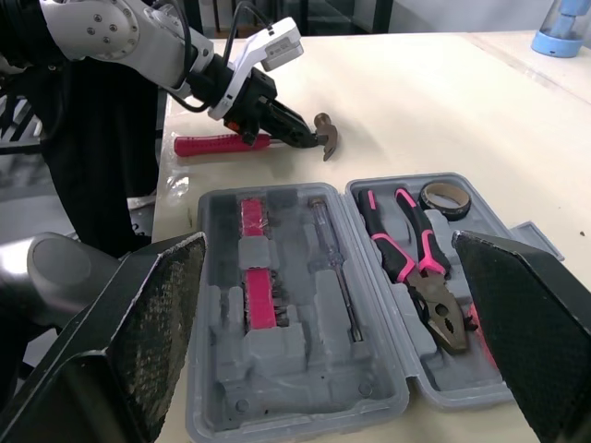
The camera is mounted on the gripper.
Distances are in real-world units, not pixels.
Point x=274, y=372 and point x=45, y=291 are 254 millimeters apart.
The range from the camera to point x=194, y=124 is 445 millimeters.
Of point x=274, y=372 and point x=214, y=237, nearest the camera position is point x=274, y=372.
Looking through the camera, point x=45, y=291 is about 331 millimeters away.
In the real scene, point x=194, y=124 and point x=63, y=254 are separated by 206 millimeters, point to point.
The real-world distance between point x=214, y=237 and point x=508, y=358 is approximately 237 millimeters.
In camera coordinates, point x=204, y=141 has a depth of 391 millimeters.
Of the pair point x=63, y=254 and point x=508, y=358, the one farther out is point x=63, y=254.
